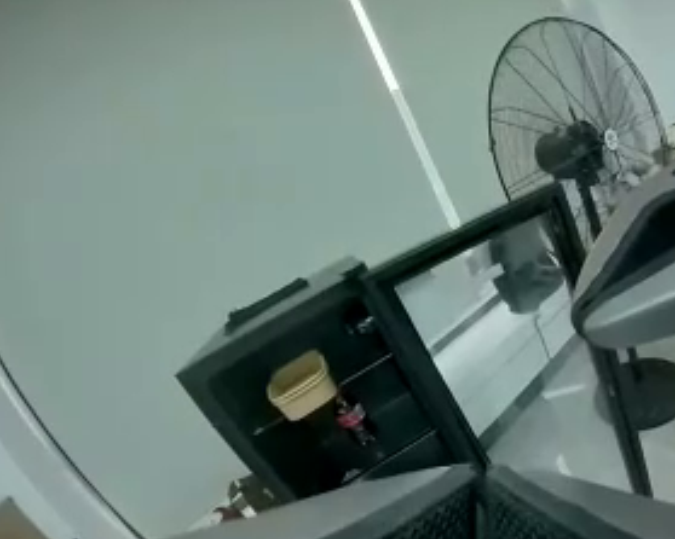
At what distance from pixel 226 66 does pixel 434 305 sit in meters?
1.31

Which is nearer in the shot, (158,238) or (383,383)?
(383,383)

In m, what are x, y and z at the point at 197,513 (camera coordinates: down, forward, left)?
(0.908, 1.306, 0.597)

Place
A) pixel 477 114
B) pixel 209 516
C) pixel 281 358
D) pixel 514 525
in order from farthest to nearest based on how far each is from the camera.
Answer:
1. pixel 477 114
2. pixel 209 516
3. pixel 281 358
4. pixel 514 525

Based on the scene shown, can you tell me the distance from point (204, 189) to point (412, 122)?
93.8 cm

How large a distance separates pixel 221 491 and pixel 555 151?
1715 millimetres

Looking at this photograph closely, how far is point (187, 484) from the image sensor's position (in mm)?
1301

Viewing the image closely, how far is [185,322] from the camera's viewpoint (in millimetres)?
1341

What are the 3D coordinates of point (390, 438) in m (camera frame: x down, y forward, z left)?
(0.415, 0.847, -0.111)

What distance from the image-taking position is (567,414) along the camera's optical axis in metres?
0.71

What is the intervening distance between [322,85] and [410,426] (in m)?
1.36

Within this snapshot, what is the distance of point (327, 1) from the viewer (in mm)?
1523

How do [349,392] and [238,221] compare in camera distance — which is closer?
[349,392]

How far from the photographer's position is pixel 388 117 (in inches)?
62.93

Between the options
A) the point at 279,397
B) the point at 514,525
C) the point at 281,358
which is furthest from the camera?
the point at 281,358

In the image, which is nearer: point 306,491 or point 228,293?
point 306,491

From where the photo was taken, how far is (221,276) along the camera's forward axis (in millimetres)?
1390

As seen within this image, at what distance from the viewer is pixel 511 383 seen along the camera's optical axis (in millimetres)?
683

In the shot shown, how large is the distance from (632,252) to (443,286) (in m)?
0.51

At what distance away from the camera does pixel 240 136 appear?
4.674 feet

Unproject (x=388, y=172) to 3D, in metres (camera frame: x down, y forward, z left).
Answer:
(-0.429, 1.597, -0.209)

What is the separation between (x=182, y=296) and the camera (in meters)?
1.34

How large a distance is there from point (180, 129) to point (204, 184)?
0.744 ft
